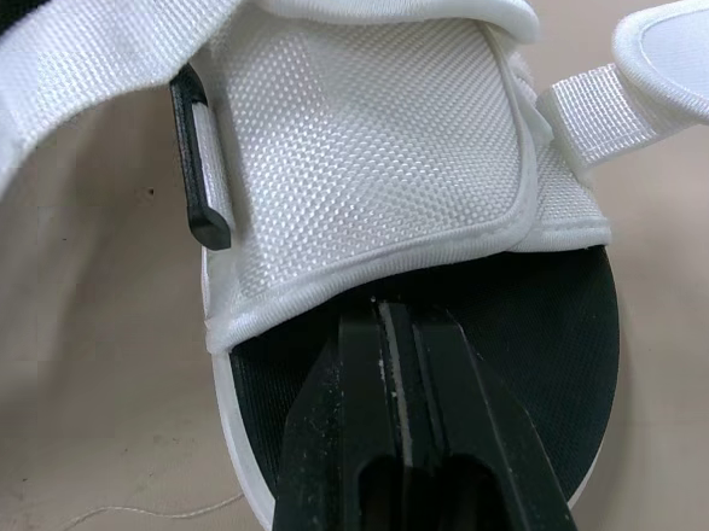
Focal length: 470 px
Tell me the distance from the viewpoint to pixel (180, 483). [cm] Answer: Close to 10.5 cm.
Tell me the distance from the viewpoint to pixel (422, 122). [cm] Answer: Close to 9.0 cm.
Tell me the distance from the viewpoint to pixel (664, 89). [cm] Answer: Close to 10.6 cm.
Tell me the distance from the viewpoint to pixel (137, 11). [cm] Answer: Close to 7.9 cm.
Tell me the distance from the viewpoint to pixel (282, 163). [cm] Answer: Close to 8.6 cm.
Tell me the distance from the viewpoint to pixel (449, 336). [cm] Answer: Close to 7.4 cm.
